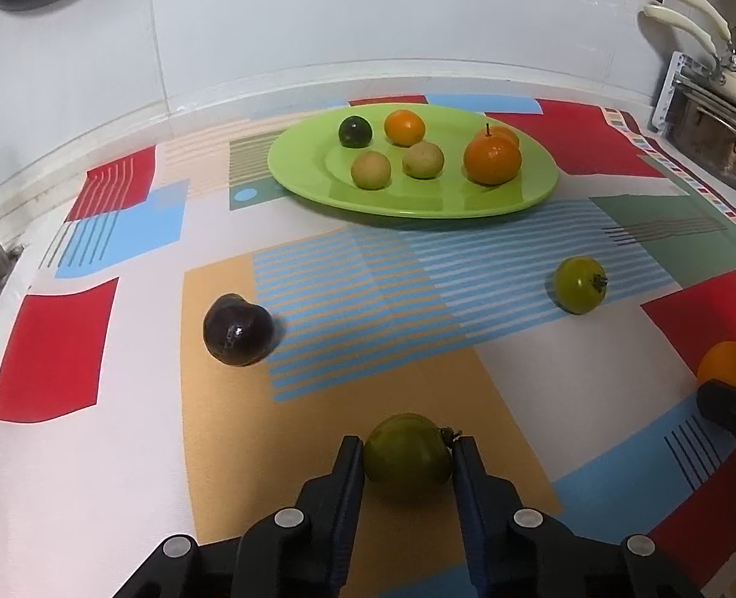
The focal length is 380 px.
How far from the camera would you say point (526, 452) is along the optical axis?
0.402ft

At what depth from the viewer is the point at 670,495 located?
0.101 meters

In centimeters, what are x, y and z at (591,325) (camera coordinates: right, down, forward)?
(11.1, 1.1, 16.6)

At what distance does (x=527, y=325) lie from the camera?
166 millimetres

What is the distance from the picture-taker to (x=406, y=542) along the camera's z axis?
103 mm

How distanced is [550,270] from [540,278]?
0.011m

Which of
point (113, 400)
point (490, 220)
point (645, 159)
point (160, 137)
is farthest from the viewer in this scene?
point (645, 159)

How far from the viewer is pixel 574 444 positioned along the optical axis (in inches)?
4.83

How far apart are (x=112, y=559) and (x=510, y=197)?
278 mm

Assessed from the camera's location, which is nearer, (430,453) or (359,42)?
(430,453)

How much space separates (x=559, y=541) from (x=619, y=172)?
1.233 feet

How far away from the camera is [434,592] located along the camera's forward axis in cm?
9.0

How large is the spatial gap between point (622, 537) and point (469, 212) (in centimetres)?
17.1

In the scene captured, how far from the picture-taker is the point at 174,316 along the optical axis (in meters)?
0.178

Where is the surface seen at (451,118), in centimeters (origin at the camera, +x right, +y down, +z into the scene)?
(7.5, -17.6, 33.0)

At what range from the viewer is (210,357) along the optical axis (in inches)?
6.25

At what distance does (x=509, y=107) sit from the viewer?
39.5 centimetres

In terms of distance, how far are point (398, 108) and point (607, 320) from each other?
281mm

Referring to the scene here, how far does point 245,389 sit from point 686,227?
1.186 feet

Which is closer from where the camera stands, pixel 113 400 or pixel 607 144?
pixel 113 400

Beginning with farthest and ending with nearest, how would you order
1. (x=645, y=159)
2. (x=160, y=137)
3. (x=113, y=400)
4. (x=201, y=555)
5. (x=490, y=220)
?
(x=645, y=159) > (x=160, y=137) > (x=490, y=220) > (x=113, y=400) > (x=201, y=555)

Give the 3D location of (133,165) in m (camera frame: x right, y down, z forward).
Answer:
(-0.236, -0.141, 0.312)

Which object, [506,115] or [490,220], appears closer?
[490,220]
